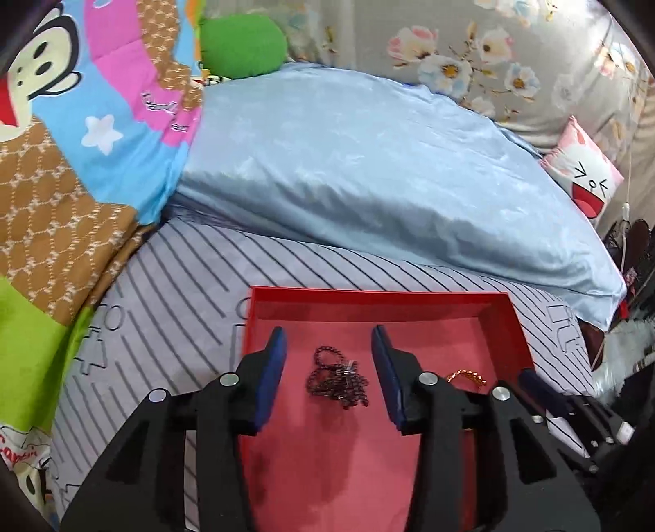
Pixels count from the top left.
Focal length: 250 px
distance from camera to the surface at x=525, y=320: 247 millimeters
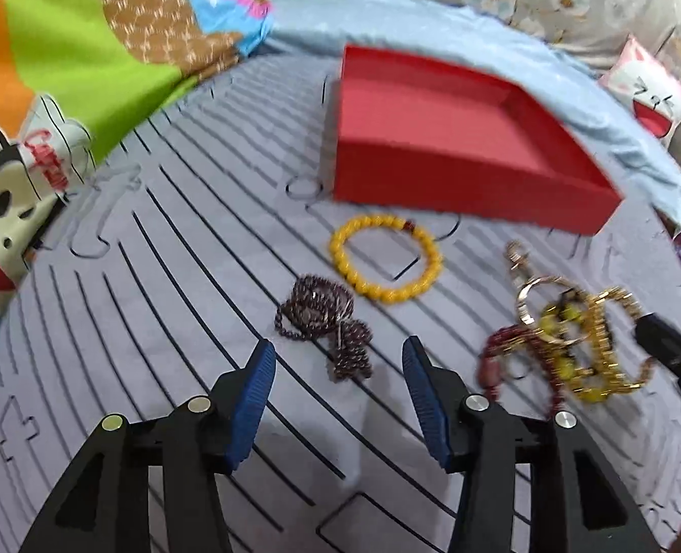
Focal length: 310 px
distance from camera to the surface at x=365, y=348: 151 millimeters
